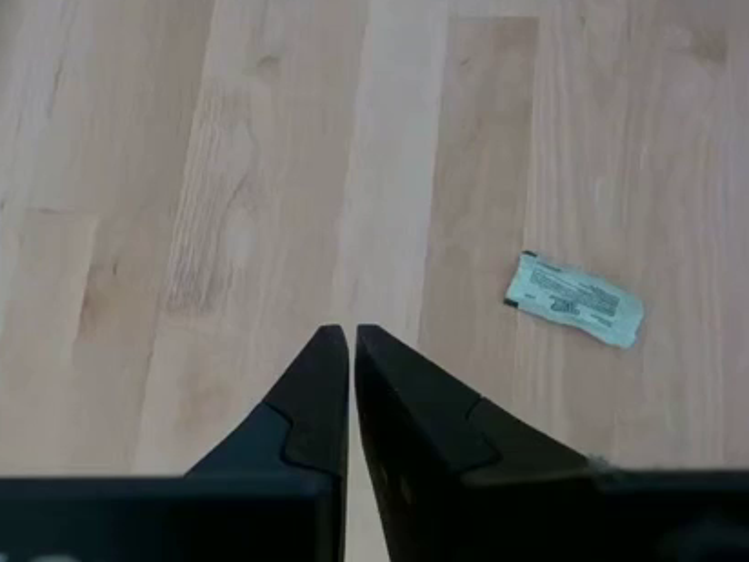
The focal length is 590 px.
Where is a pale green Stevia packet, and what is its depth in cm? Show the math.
Pixel: (553, 290)
Endpoints: (567, 323), (586, 274)
Apparent span = sqrt((586 - 567)^2 + (323 - 274)^2) = 53 px
Physical span ≈ 2.6 cm
Distance from the camera = focal length * physical span / apparent span = 590 * 2.6 / 53 = 28.9 cm
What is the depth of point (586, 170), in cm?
30.0
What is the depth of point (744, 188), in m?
0.284
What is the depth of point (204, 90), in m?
0.349
